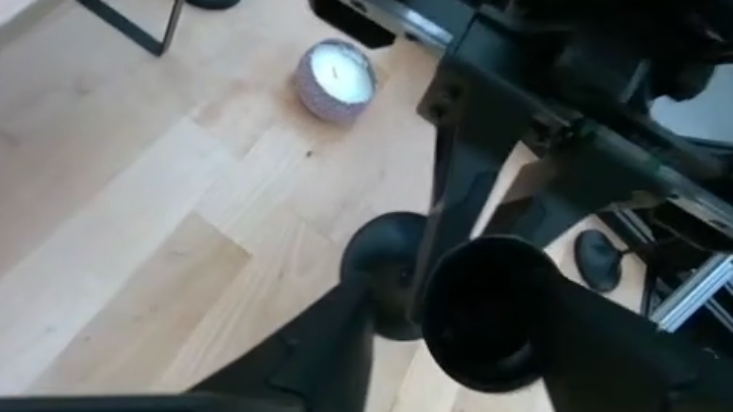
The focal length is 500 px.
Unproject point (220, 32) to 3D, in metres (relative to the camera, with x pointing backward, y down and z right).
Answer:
(-0.379, -0.131, -0.110)

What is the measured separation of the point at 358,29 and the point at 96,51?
230mm

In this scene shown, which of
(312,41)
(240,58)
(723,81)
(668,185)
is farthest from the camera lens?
(723,81)

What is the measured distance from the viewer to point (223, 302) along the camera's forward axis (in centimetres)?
31.5

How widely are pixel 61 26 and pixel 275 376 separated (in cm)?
34.6

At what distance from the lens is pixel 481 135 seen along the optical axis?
0.463 feet

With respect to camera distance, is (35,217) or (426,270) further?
(35,217)

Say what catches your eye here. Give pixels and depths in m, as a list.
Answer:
- silver-white round tealight (336,80): 0.375 m

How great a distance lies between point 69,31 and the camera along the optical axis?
1.065 ft

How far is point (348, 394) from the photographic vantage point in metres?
0.079

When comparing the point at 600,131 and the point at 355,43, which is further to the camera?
the point at 355,43

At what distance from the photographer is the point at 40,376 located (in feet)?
0.852

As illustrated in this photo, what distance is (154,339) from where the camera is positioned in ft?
0.951

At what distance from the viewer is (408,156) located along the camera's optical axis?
16.96 inches

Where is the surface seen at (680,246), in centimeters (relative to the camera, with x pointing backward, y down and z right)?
(-52.9, 4.6, 35.3)

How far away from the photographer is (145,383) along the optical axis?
280 millimetres

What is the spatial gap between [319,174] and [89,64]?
16.6 cm

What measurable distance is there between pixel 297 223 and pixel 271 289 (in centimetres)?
5.1
